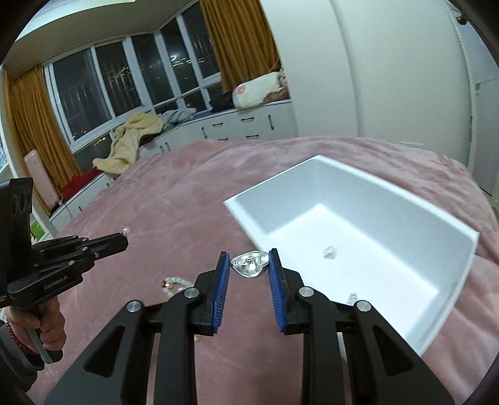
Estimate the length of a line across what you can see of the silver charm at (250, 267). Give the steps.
Physical size ≈ 1.8 cm
Edge pixels: (250, 251), (250, 278)
Size in pixels = 278 − 251 = 27 px
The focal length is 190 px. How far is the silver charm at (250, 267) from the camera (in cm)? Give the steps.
Depth = focal length × physical size / size in pixels = 190 × 1.8 / 27 = 12.7 cm
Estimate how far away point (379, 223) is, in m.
0.225
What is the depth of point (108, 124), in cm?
168.8
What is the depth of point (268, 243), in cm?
18.6
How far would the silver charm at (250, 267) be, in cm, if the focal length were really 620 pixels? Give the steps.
Depth = focal length × physical size / size in pixels = 620 × 1.8 / 27 = 41.3 cm
